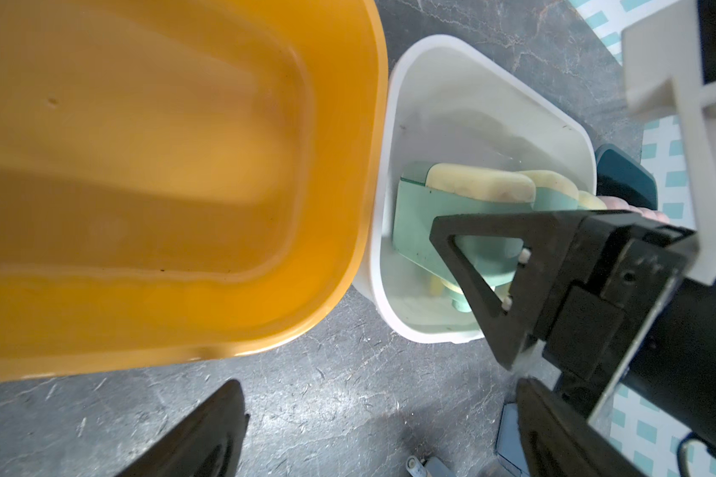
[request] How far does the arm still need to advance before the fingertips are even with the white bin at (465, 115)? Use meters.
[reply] about 0.184 metres
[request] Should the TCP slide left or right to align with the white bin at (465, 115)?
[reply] right
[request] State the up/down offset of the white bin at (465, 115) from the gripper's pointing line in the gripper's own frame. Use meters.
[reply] up: 0.067 metres
